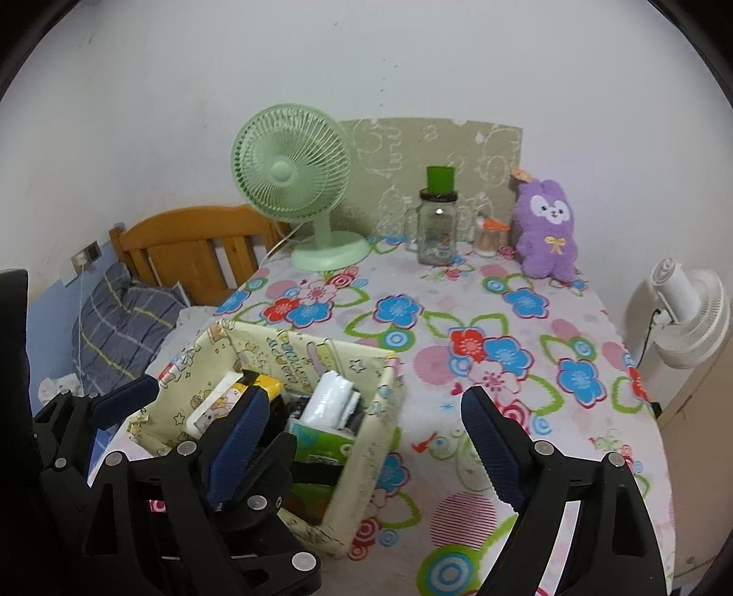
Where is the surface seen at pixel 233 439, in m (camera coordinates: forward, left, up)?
(0.079, 0.043, -0.041)

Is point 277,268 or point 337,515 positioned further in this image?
point 277,268

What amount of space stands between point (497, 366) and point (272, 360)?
261 millimetres

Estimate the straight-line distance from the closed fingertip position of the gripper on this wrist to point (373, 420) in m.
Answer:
0.056

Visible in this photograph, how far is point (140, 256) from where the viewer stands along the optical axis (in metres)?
0.891

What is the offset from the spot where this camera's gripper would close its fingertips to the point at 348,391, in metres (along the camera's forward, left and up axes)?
(0.093, 0.013, -0.026)

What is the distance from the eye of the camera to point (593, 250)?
522 millimetres

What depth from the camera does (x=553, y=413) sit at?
9.86 inches

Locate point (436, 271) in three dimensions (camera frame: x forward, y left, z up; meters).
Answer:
(0.511, -0.135, 0.079)

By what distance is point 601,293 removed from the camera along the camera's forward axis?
0.575 meters

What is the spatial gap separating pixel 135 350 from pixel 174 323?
0.166m

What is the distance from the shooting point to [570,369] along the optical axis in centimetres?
29.3

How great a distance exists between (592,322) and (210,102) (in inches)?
39.32

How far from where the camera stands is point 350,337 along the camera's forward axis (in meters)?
0.386

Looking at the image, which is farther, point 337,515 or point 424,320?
point 424,320

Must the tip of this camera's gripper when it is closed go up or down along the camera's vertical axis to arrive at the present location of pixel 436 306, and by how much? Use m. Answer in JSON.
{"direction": "up", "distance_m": 0.048}

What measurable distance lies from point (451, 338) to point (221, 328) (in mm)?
286

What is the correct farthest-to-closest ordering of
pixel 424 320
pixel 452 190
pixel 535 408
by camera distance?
pixel 452 190 > pixel 424 320 > pixel 535 408

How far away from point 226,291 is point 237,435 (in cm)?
91.1

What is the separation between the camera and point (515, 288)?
0.450 meters

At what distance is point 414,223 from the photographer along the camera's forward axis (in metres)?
0.630

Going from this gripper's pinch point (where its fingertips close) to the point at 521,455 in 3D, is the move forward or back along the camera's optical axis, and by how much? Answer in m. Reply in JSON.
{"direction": "back", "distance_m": 0.063}

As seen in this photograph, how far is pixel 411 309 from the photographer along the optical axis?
425 millimetres

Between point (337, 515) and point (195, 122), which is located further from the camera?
point (195, 122)

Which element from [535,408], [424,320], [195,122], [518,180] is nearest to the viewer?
[535,408]

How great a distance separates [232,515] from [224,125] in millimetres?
816

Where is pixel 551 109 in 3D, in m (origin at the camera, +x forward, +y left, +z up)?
(0.375, -0.394, 0.430)
